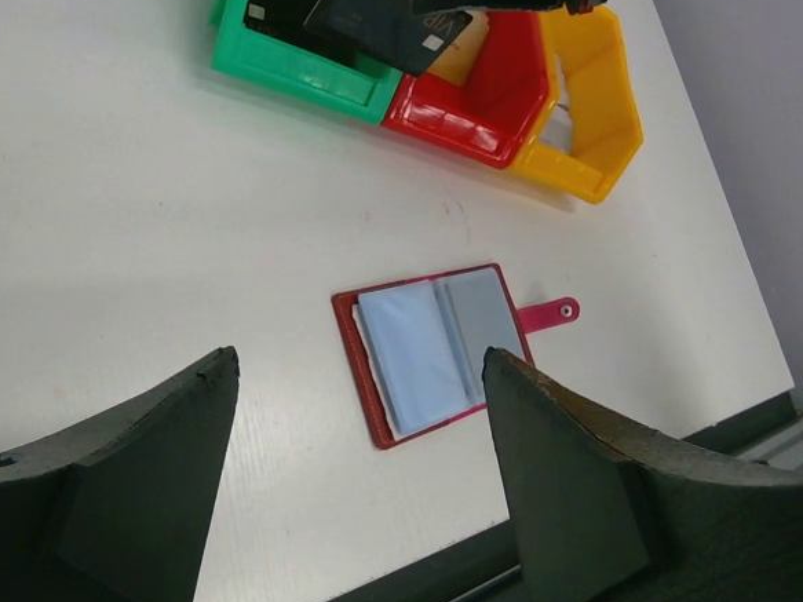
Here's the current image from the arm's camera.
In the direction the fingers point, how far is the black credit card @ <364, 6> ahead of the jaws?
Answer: 23.3cm
